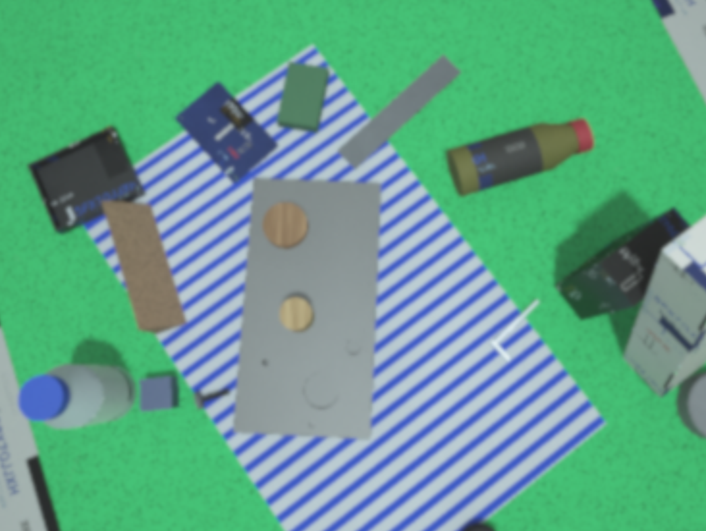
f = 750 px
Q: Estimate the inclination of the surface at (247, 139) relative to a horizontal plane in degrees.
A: approx. 0°
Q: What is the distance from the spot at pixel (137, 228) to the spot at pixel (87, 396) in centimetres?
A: approx. 15.8 cm
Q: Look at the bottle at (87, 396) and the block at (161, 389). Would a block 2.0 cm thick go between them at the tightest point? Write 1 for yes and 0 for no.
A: 0
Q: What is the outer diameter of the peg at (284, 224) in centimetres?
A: approx. 3.7 cm
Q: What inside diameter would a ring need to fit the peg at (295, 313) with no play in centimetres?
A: approx. 2.5 cm
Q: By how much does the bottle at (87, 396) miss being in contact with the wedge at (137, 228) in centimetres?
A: approx. 4.0 cm
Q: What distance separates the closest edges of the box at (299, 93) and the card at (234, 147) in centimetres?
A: approx. 1.1 cm
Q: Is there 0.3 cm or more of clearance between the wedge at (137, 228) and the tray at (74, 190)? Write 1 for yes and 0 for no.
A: 1
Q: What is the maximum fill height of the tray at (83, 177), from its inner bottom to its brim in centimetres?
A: approx. 1.4 cm
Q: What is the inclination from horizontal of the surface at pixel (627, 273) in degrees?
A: approx. 0°
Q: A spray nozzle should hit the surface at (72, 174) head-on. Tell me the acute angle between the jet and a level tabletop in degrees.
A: approx. 90°
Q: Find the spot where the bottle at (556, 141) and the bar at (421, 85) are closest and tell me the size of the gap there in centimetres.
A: approx. 4.9 cm
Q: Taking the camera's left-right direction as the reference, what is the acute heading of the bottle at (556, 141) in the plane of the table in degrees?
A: approx. 17°
